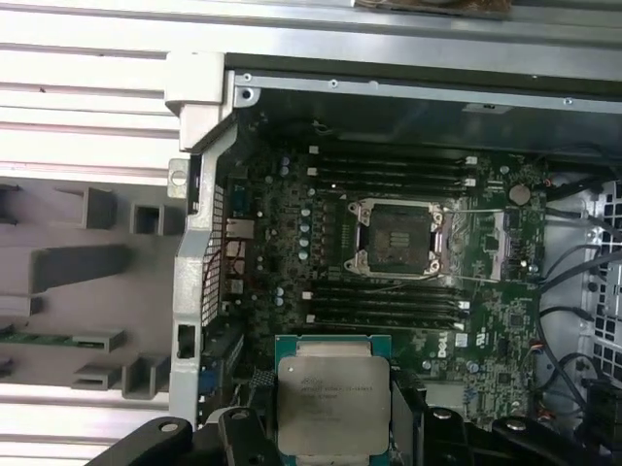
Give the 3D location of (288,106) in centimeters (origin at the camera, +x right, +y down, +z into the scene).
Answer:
(-1.5, -9.4, 27.1)

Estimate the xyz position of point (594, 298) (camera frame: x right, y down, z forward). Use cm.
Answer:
(29.2, 6.1, 38.9)

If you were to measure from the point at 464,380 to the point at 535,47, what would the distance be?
0.35 meters

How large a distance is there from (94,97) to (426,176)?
34.3 centimetres

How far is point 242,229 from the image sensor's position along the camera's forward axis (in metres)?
0.35

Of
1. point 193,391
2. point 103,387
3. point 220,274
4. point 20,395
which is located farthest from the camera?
point 20,395

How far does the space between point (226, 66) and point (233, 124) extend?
3.3 cm

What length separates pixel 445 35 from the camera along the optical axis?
39.7 cm

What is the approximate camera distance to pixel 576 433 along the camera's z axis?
343 millimetres

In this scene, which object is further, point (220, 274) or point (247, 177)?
point (247, 177)

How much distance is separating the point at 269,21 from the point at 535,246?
1.147 feet

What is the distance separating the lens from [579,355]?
0.37 metres

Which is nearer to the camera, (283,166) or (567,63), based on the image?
(283,166)

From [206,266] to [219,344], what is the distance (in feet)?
0.29

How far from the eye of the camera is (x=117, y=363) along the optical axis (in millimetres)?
385

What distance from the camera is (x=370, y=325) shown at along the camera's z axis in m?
0.37

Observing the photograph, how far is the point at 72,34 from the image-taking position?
387 millimetres

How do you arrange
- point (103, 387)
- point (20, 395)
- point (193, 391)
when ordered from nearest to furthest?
1. point (193, 391)
2. point (103, 387)
3. point (20, 395)

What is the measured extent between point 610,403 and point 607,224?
0.17 m

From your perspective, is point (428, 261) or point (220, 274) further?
point (428, 261)

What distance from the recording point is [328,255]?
37.3cm

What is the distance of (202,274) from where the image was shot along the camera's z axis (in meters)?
0.22

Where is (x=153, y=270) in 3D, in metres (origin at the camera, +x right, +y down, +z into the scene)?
(-0.157, 0.032, 0.385)
